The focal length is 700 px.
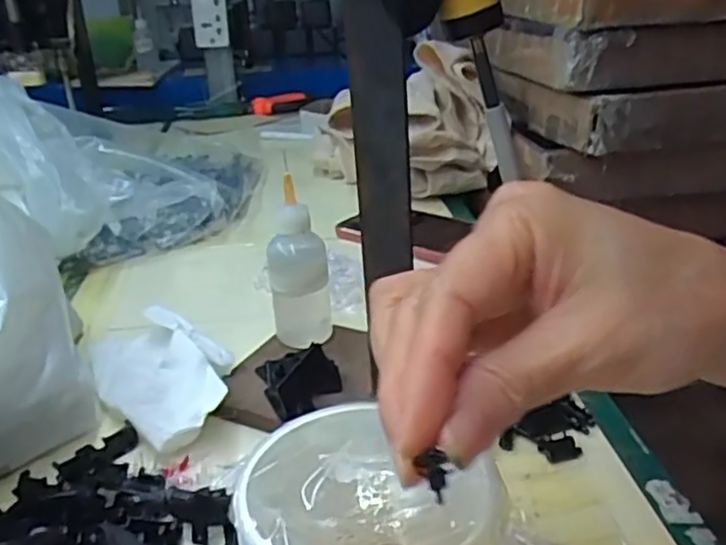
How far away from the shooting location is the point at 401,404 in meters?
0.18

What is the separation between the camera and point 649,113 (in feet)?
1.95

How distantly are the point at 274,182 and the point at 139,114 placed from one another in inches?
15.74

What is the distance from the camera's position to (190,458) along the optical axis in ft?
1.14

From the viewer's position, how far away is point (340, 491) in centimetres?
23.2

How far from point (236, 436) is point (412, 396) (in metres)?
0.21

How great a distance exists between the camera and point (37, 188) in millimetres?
511

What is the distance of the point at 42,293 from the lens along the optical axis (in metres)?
0.33

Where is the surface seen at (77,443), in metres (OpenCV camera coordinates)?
(-0.149, 0.089, 0.363)

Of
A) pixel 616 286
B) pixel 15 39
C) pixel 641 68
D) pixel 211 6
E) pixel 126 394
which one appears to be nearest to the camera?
pixel 616 286

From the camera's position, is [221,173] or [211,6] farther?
[211,6]

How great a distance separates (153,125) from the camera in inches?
42.33

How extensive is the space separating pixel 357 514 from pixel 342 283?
304mm

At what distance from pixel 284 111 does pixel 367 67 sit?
0.82 m

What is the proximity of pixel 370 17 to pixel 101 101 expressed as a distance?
89.9cm

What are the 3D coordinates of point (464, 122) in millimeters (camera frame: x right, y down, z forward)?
(107, -158, 733)

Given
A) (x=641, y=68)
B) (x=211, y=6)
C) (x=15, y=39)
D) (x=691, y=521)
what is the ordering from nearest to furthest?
(x=691, y=521)
(x=641, y=68)
(x=15, y=39)
(x=211, y=6)

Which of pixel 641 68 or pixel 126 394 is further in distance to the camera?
pixel 641 68

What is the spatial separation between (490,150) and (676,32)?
0.20 meters

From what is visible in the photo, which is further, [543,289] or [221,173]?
[221,173]

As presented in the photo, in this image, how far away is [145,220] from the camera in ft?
1.99

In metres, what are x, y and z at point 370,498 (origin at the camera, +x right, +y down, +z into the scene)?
(0.003, 0.074, 0.229)

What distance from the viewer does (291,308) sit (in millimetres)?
437
